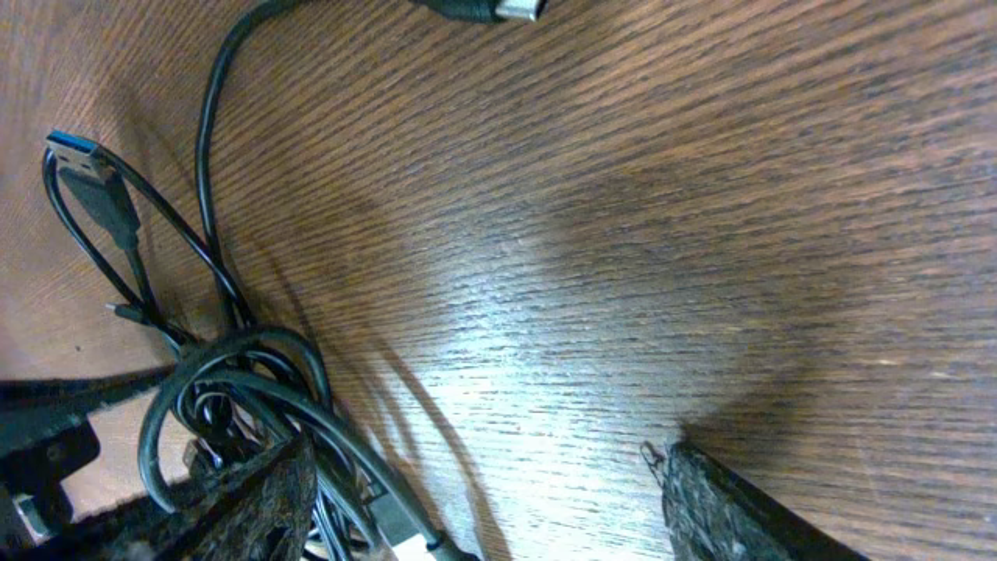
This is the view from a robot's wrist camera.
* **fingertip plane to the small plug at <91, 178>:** 3.9 in
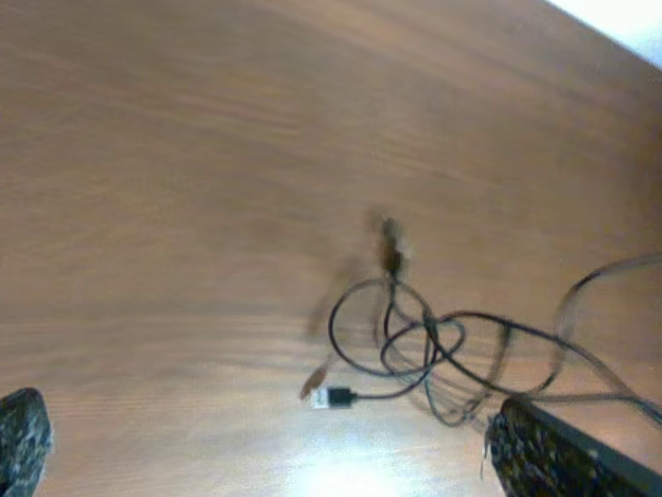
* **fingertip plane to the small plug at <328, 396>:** 7.9 in
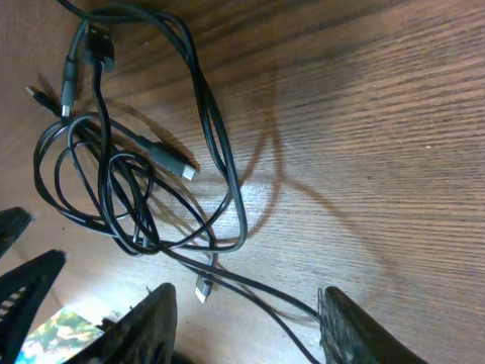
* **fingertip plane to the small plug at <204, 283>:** 5.2 in
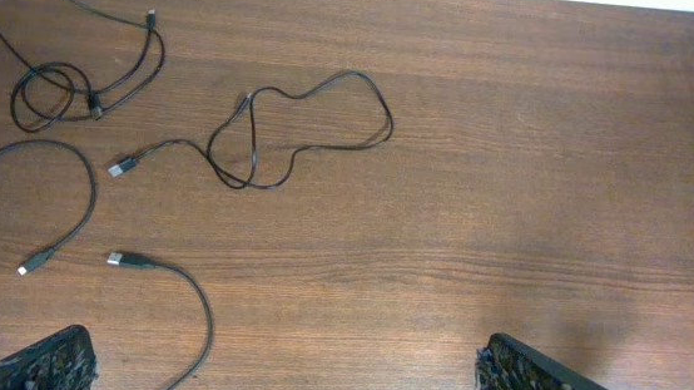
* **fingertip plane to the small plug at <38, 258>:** 11.6 in
